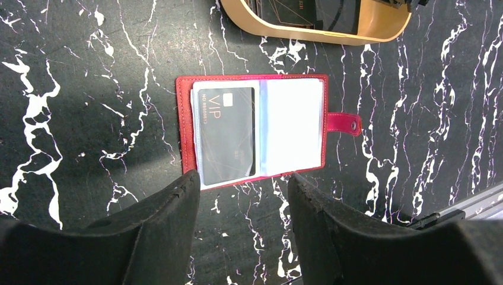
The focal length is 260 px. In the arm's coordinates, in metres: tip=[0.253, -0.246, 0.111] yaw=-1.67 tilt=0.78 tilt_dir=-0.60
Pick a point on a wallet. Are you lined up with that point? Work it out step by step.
Wallet: pixel (255, 119)
Going straight down, the gripper lands at: (203, 147)
Error right in the picture ≈ 0.051 m
Error up in the picture ≈ 0.021 m
Picture right, in the arm's axes = (cos(yaw), sin(yaw)) = (cos(-1.67), sin(-1.67)) = (-0.099, -0.995)
Picture up, in the arm's axes = (-sin(yaw), cos(yaw)) = (0.995, -0.099)
Move = error right × picture right + error up × picture up = 0.051 × (-0.099, -0.995) + 0.021 × (0.995, -0.099) = (0.016, -0.053) m
New position = tip + move = (0.253, -0.246) + (0.016, -0.053) = (0.269, -0.299) m
Length of the move = √(0.016² + (-0.053)²) = 0.055 m
Lined up (within 0.02 m)? 0.055 ≥ 0.02, so no
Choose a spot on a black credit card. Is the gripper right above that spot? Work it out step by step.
Black credit card: pixel (226, 103)
Going straight down, the gripper lands at: (203, 147)
Error right in the picture ≈ 0.022 m
Error up in the picture ≈ 0.036 m
Picture right, in the arm's axes = (cos(yaw), sin(yaw)) = (cos(-1.67), sin(-1.67)) = (-0.099, -0.995)
Picture up, in the arm's axes = (-sin(yaw), cos(yaw)) = (0.995, -0.099)
Move = error right × picture right + error up × picture up = 0.022 × (-0.099, -0.995) + 0.036 × (0.995, -0.099) = (0.034, -0.025) m
New position = tip + move = (0.253, -0.246) + (0.034, -0.025) = (0.287, -0.271) m
Length of the move = √(0.034² + (-0.025)²) = 0.042 m
Lined up (within 0.02 m)? 0.042 ≥ 0.02, so no
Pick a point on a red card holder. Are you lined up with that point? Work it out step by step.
Red card holder: pixel (339, 122)
Going straight down, the gripper lands at: (203, 147)
Error right in the picture ≈ 0.150 m
Error up in the picture ≈ 0.014 m
Picture right, in the arm's axes = (cos(yaw), sin(yaw)) = (cos(-1.67), sin(-1.67)) = (-0.099, -0.995)
Picture up, in the arm's axes = (-sin(yaw), cos(yaw)) = (0.995, -0.099)
Move = error right × picture right + error up × picture up = 0.150 × (-0.099, -0.995) + 0.014 × (0.995, -0.099) = (-0.001, -0.151) m
New position = tip + move = (0.253, -0.246) + (-0.001, -0.151) = (0.252, -0.397) m
Length of the move = √((-0.001)² + (-0.151)²) = 0.151 m
Lined up (within 0.02 m)? 0.151 ≥ 0.02, so no
